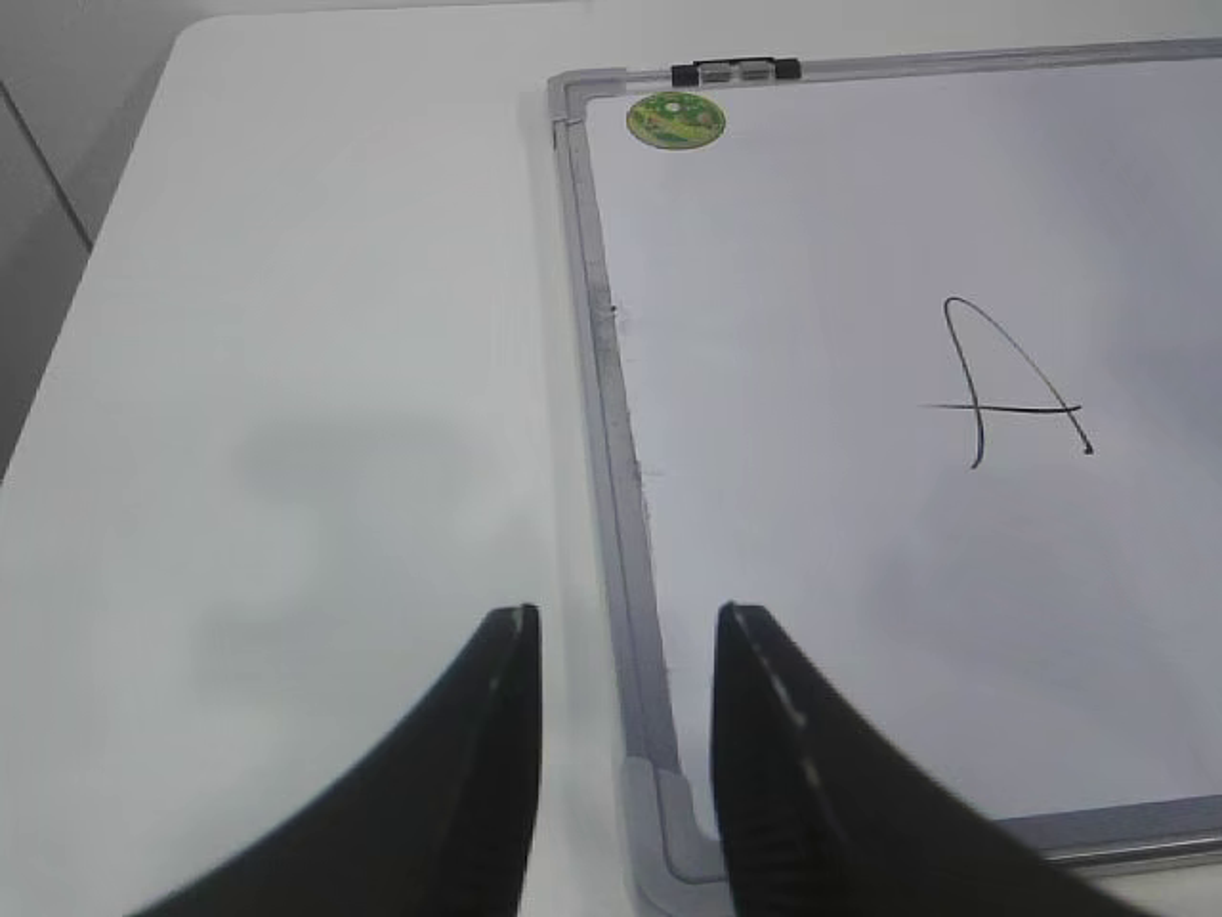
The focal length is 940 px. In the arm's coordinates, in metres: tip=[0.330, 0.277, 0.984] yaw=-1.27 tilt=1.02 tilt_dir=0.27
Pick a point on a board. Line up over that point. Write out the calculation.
Board: at (802, 497)
Going straight down, the gripper lands: below the picture
Error right in the picture ≈ 0.080 m
Error up in the picture ≈ 0.152 m
Picture right, in the arm's axes = (cos(yaw), sin(yaw)) = (cos(-1.27), sin(-1.27)) = (0.296, -0.955)
Picture up, in the arm's axes = (-sin(yaw), cos(yaw)) = (0.955, 0.296)
Move = error right * picture right + error up * picture up = 0.080 * (0.296, -0.955) + 0.152 * (0.955, 0.296) = (0.169, -0.031) m
Target = tip + move = (0.330, 0.277) + (0.169, -0.031) = (0.499, 0.246) m
Length of the move = sqrt(0.169^2 + (-0.031)^2) = 0.172 m
Lined up before moving (within 0.02 m)? 0.172 >= 0.02, so no
